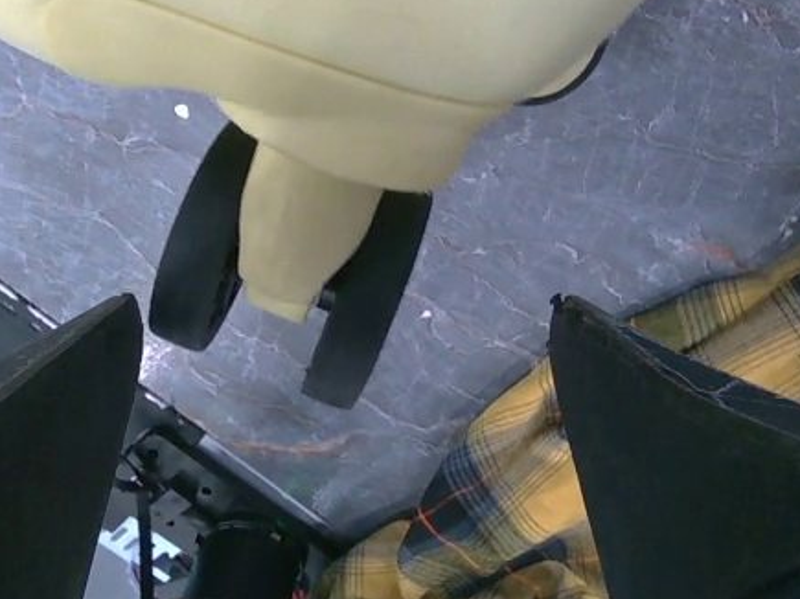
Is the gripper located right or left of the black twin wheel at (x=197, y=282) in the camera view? right
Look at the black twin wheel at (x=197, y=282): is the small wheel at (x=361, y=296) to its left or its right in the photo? right
